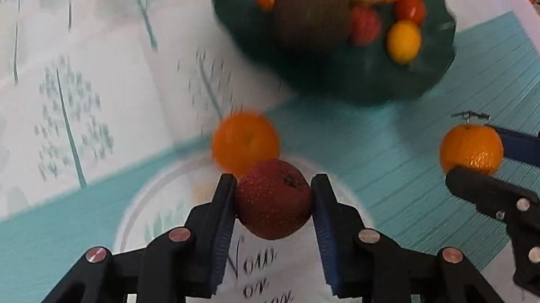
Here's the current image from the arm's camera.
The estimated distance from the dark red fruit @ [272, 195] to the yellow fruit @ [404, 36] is 186 mm.
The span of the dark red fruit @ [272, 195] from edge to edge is 31 mm.
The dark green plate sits 220 mm from the camera.
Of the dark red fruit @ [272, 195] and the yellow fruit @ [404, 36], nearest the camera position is the dark red fruit.
